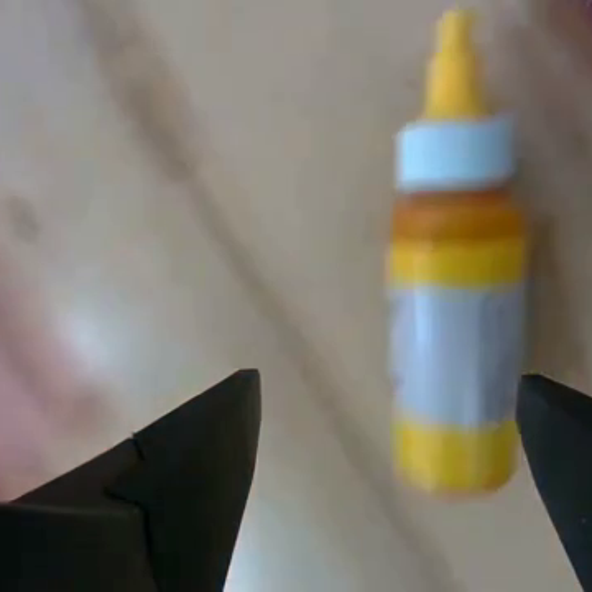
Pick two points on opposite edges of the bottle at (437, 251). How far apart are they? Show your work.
Real size ~ 3.2 cm
Opposite edges: (390, 250), (525, 254)
Size in pixels = sqrt((525 - 390)**2 + (254 - 250)**2) = 135 px
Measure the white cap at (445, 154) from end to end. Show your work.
Real size ~ 2.7 cm
Opposite edges: (397, 158), (513, 150)
Size in pixels = sqrt((513 - 397)**2 + (158 - 150)**2) = 116 px
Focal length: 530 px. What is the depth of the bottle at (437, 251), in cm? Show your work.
Distance from the camera = focal length * real size / size in pixels = 530 * 3.2 / 135 = 12.6 cm
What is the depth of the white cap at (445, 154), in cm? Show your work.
Distance from the camera = focal length * real size / size in pixels = 530 * 2.7 / 116 = 12.3 cm
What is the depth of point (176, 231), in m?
0.179
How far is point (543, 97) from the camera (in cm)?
13.9
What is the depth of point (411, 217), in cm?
12.9
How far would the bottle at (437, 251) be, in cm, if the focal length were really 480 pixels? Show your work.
Distance from the camera = focal length * real size / size in pixels = 480 * 3.2 / 135 = 11.4 cm
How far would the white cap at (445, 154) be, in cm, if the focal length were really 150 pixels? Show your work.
Distance from the camera = focal length * real size / size in pixels = 150 * 2.7 / 116 = 3.5 cm
